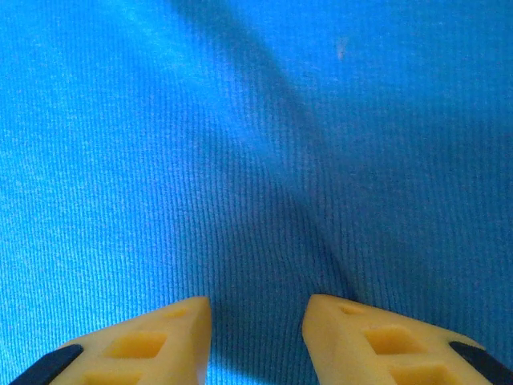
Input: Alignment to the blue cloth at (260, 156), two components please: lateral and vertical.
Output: Left: 0.1 centimetres and up: 4.4 centimetres.
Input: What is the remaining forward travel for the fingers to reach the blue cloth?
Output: 1.4 centimetres.
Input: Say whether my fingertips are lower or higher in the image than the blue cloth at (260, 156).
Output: Lower.
